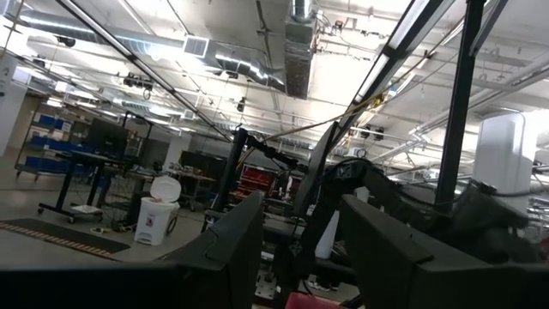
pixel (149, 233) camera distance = 3.0 meters.
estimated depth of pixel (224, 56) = 3.3 meters.
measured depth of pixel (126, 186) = 4.2 meters.
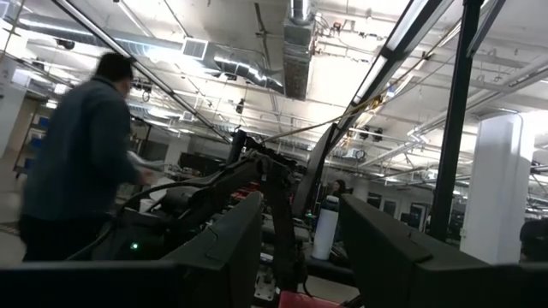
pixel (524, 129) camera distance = 3.2 meters.
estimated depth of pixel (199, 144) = 5.4 meters.
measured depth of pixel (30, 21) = 3.5 meters.
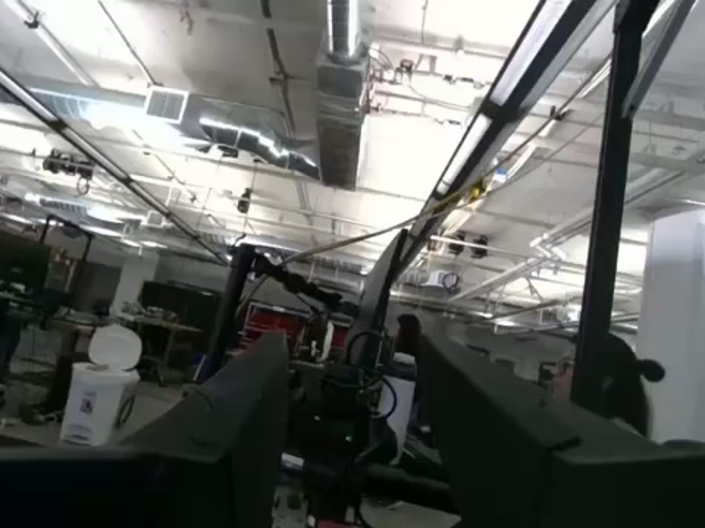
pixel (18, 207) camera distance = 5.0 meters.
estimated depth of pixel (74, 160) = 4.5 meters.
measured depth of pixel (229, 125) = 3.2 meters.
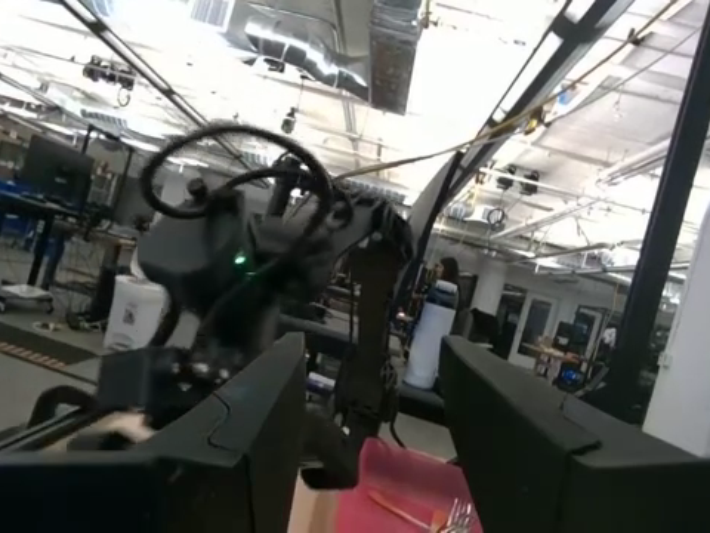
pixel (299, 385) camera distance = 0.1 meters.
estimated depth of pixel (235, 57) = 3.7 meters.
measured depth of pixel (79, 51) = 4.7 meters.
